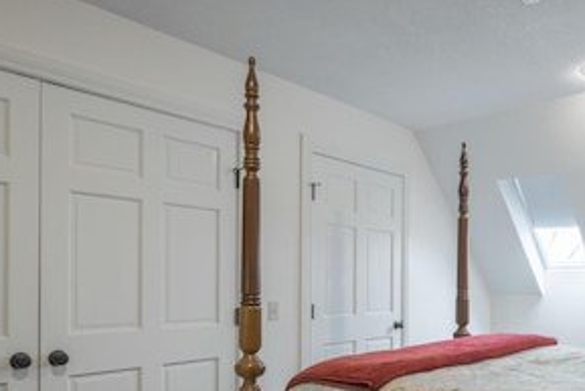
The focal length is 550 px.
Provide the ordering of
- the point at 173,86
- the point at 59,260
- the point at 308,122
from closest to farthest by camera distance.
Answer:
the point at 59,260
the point at 173,86
the point at 308,122

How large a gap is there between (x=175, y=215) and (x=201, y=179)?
0.79 feet

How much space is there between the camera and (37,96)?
8.37ft

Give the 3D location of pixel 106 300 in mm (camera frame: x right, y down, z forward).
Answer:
(-807, 490, 2587)

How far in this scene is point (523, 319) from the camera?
14.3 feet

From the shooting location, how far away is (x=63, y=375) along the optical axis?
7.96ft

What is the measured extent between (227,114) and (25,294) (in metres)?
1.30

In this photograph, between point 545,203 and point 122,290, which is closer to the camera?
point 122,290

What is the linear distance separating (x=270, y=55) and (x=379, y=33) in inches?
25.0

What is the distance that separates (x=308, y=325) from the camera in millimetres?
3245

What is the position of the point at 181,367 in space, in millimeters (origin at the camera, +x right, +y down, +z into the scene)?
(-536, 865, 2753)

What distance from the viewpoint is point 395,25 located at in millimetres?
2683

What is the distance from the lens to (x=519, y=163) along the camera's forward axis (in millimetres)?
3855

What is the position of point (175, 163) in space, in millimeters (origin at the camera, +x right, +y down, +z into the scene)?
(-545, -133, 2887)

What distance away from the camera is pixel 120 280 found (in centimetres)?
264

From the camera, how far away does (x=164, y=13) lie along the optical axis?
2.78m

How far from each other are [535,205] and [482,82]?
154cm

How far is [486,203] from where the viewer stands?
13.9 feet

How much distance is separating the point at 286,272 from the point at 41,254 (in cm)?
126

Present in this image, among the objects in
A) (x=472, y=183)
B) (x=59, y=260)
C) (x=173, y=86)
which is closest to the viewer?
(x=59, y=260)

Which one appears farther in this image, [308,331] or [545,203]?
[545,203]

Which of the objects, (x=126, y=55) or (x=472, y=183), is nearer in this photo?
(x=126, y=55)

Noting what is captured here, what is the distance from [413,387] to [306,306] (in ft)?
5.68
